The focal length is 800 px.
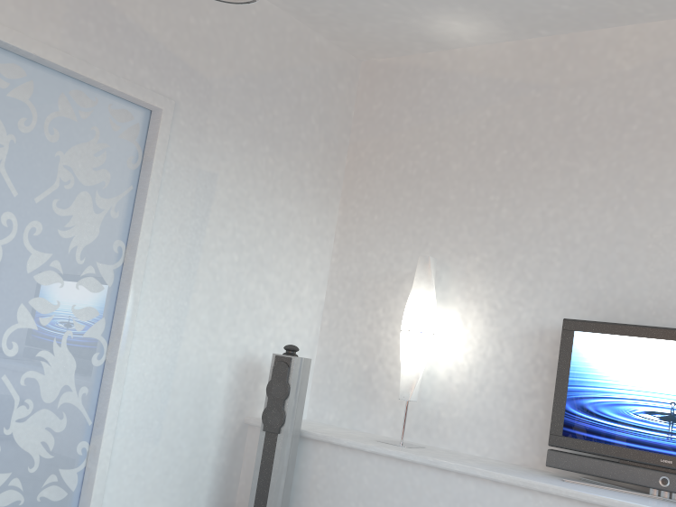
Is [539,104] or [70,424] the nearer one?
[70,424]

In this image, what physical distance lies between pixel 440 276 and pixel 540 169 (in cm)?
100

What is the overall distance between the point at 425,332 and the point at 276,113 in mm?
1888

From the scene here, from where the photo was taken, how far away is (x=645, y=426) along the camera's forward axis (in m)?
4.26

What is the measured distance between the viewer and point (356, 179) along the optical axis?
622 centimetres

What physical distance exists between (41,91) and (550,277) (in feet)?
10.4

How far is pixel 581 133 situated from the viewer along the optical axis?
201 inches

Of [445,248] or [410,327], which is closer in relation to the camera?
[410,327]

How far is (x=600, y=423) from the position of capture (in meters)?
4.42

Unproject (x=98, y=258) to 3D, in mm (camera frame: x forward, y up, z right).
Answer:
(4754, -30, -1391)

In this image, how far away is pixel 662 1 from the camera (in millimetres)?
4680

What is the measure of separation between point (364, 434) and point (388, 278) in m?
1.14

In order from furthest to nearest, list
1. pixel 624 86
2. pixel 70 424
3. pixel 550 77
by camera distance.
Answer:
pixel 550 77
pixel 624 86
pixel 70 424

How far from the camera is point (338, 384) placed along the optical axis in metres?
5.94

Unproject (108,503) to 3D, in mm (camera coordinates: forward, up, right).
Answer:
(4747, -1471, -1343)

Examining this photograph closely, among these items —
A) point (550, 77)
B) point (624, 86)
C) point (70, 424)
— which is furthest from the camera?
point (550, 77)

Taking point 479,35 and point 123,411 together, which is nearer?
point 123,411

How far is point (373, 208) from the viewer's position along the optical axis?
6059 millimetres

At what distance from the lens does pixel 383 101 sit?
20.4ft

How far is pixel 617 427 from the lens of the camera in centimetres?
435

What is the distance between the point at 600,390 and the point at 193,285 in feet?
8.48

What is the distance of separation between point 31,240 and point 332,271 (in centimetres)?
240

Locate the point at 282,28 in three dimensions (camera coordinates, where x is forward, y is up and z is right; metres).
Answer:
(5.73, 1.59, -0.39)
